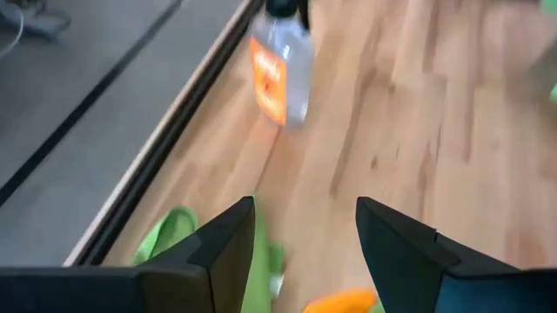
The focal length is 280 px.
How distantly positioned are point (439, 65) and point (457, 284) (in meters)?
0.522

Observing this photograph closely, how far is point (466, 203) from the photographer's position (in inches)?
14.43

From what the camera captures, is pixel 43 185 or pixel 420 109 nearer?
pixel 420 109

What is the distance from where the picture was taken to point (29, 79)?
162.2cm

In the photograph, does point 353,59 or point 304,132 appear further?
point 353,59

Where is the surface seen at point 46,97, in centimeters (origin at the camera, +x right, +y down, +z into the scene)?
(-131.0, -34.5, 155.8)

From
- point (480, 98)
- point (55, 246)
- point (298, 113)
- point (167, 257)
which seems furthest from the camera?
point (55, 246)

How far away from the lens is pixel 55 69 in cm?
166.0

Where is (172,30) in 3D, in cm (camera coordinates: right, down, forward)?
(-70.4, -83.8, 182.2)

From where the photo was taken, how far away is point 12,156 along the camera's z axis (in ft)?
4.539

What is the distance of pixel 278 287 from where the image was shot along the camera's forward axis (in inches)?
12.45

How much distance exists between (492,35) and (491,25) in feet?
0.088

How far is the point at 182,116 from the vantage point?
0.419m

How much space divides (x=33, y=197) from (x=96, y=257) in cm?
131.7

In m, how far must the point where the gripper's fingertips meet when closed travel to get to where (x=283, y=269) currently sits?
0.249

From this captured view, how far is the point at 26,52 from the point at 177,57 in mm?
946

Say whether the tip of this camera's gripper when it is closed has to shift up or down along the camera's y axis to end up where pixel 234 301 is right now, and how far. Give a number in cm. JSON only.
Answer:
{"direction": "down", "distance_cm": 2.0}

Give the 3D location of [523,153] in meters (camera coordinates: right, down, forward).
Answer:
(0.347, -0.009, 0.399)

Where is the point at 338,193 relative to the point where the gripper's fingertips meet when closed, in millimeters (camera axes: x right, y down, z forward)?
(66, 26, 265)

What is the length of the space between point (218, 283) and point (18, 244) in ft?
5.223

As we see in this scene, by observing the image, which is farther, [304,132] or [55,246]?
[55,246]

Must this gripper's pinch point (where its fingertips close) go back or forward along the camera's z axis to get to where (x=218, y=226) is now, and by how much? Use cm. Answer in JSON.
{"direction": "back", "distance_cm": 3.1}

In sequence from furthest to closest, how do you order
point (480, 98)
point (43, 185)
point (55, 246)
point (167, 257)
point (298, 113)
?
point (43, 185) → point (55, 246) → point (480, 98) → point (298, 113) → point (167, 257)

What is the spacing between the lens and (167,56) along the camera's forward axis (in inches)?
67.05

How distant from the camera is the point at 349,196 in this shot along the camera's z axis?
1.223 ft

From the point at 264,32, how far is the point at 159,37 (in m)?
1.784

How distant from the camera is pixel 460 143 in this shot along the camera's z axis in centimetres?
40.9
